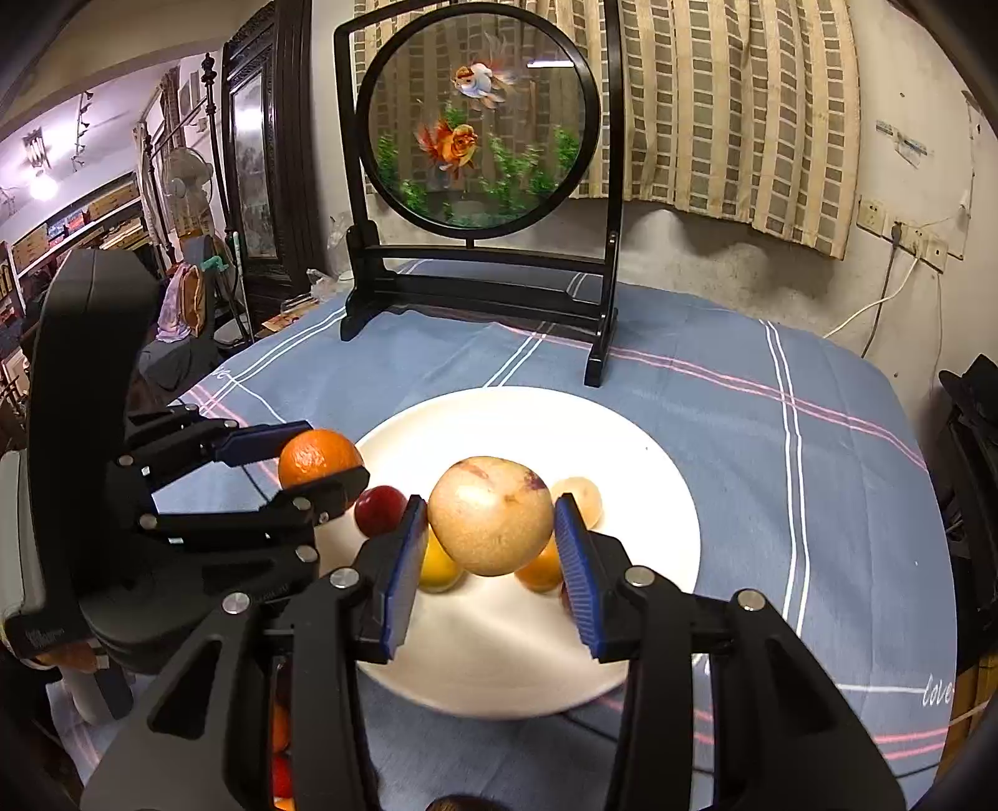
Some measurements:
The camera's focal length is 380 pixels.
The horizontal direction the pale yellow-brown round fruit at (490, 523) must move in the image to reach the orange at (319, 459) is left.
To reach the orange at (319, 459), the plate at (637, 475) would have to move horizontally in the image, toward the left.
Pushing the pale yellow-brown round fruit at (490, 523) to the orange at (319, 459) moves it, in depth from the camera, farther
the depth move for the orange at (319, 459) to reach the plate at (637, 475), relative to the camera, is farther
